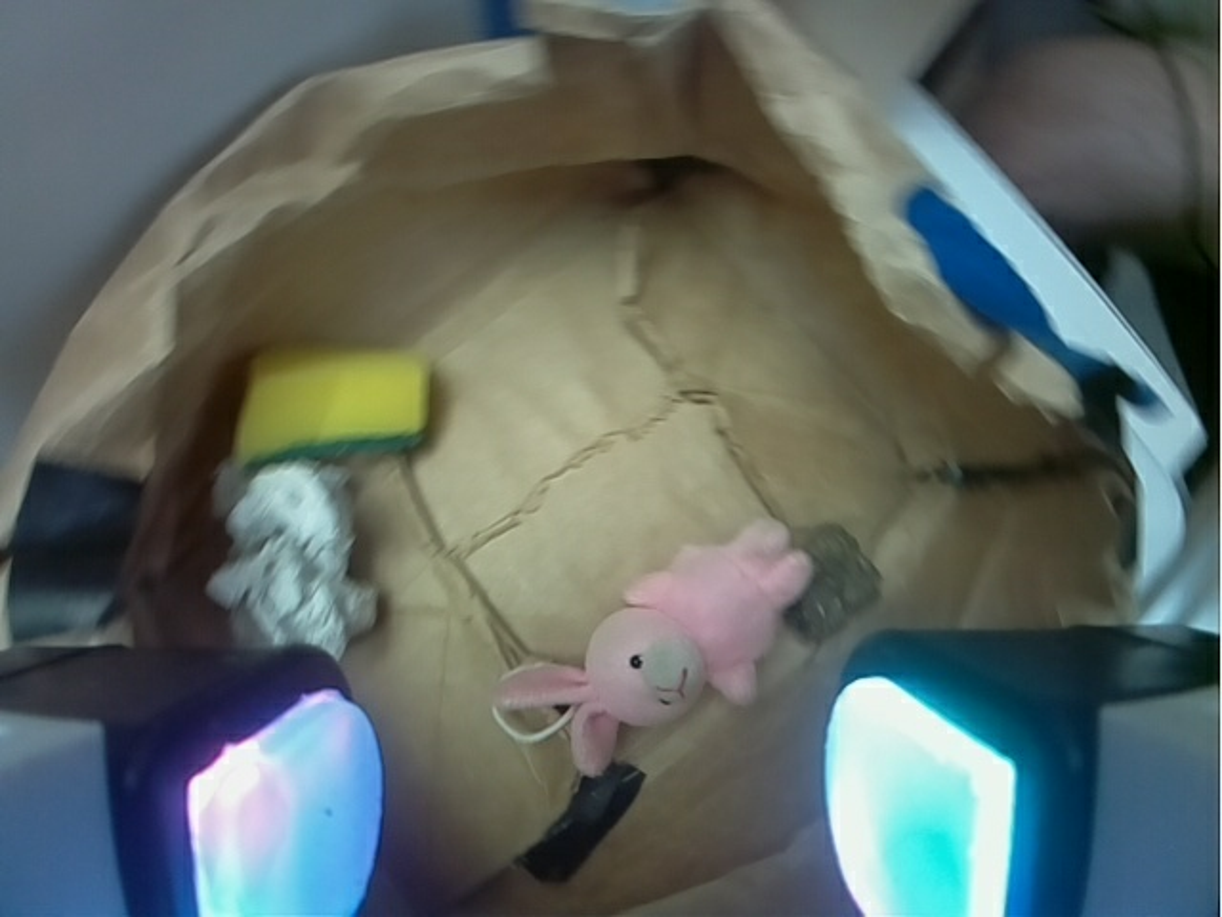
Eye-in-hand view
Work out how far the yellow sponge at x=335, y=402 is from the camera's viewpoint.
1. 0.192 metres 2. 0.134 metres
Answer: 1.
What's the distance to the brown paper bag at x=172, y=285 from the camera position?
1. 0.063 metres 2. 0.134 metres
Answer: 2.
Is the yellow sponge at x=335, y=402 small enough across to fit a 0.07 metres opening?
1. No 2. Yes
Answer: 2.
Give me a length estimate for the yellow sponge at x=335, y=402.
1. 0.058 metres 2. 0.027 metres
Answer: 1.
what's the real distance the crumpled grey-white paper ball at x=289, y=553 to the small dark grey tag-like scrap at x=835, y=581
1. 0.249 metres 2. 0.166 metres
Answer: 2.
